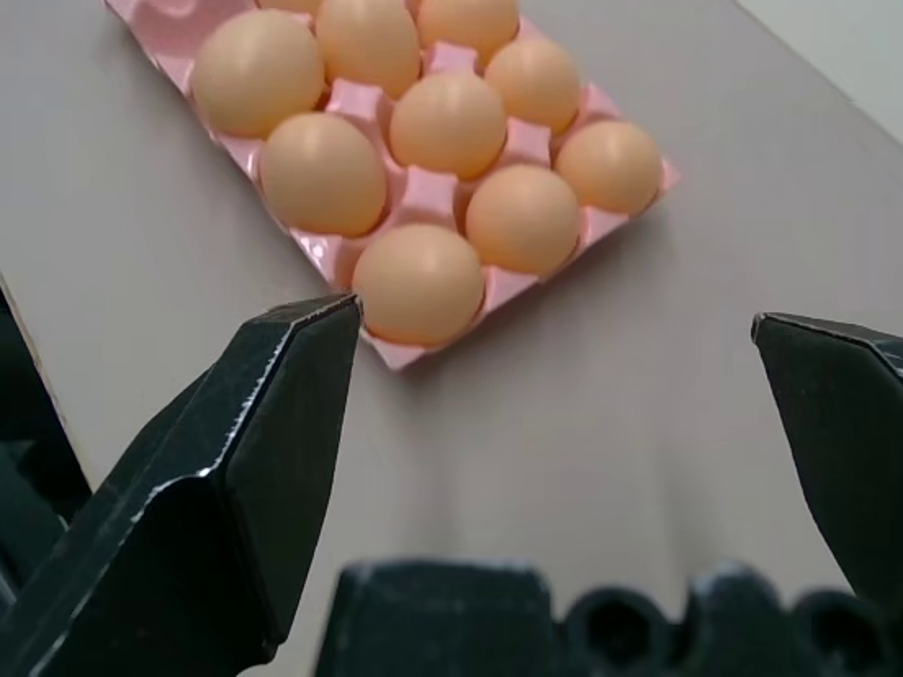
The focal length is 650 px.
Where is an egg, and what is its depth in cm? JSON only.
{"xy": [419, 275], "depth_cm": 19.6}
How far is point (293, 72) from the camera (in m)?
0.220
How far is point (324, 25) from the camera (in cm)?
24.1
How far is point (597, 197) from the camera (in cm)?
23.4
